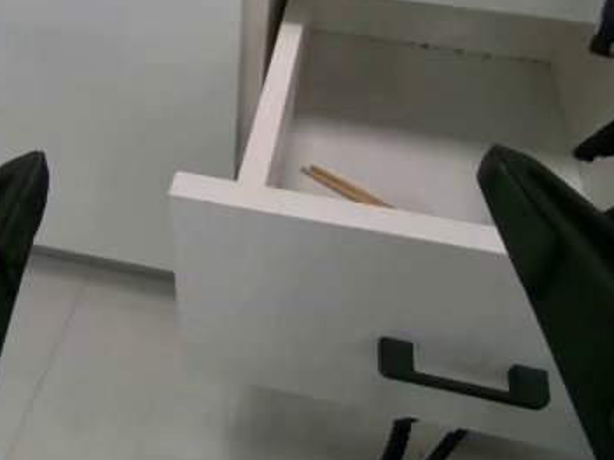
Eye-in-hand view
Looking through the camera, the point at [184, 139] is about 56.7 centimeters away.
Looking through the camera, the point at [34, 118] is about 57.0 centimeters away.
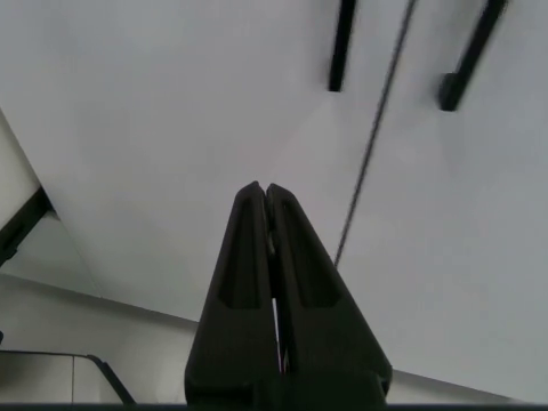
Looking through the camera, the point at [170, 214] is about 44.0 centimeters away.
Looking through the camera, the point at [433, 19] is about 24.3 centimeters away.
